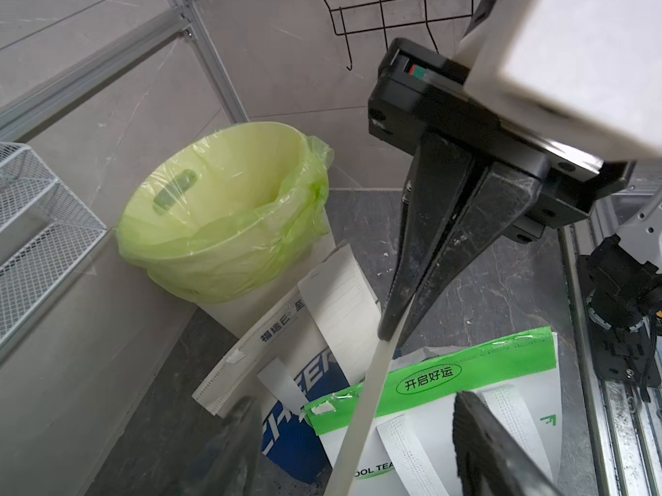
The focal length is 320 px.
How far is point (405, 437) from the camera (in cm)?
24.3
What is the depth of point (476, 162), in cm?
12.1
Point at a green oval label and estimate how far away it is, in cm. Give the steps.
Location: (438, 374)
Endpoints: (396, 389), (461, 367)
Size in pixels = sqrt((461 - 396)^2 + (389 - 367)^2) = 69 px
Actual size: about 5.2 cm
Depth = focal length * actual size / size in pixels = 320 * 5.2 / 69 = 24.1 cm
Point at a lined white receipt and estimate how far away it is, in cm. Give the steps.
Location: (335, 290)
Endpoints: (320, 330), (374, 301)
Size in pixels = sqrt((374 - 320)^2 + (330 - 301)^2) = 61 px
Actual size: about 6.9 cm
Depth = focal length * actual size / size in pixels = 320 * 6.9 / 61 = 36.2 cm
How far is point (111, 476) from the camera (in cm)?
51.4
